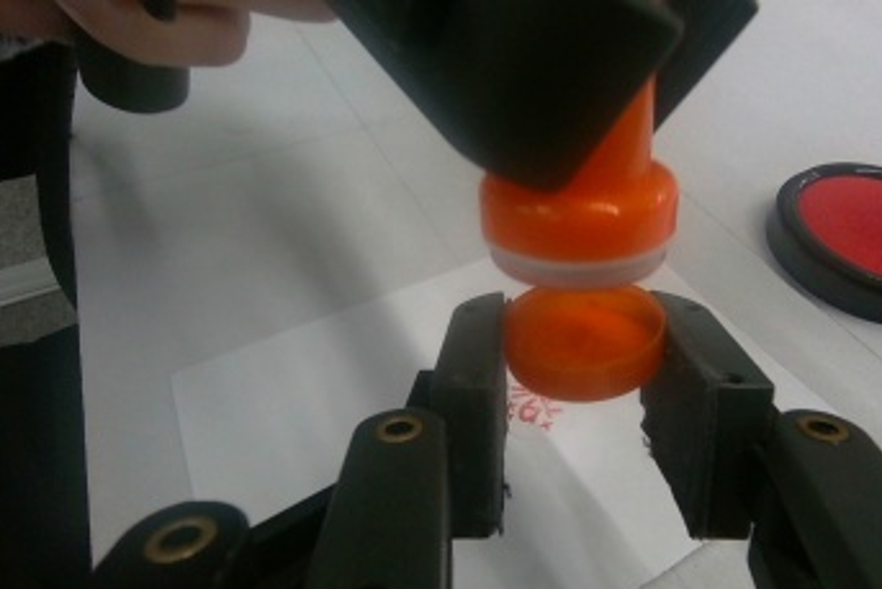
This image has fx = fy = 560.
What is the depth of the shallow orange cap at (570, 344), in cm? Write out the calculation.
True size: about 2.2 cm
Opposite edges: (507, 346), (662, 342)
Apparent size = sqrt((662 - 507)^2 + (346 - 342)^2) = 155 px
Depth = focal length * true size / apparent size = 560 * 2.2 / 155 = 7.9 cm
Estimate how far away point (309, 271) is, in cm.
17.7
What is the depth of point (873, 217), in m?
0.187
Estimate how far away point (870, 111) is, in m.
0.256
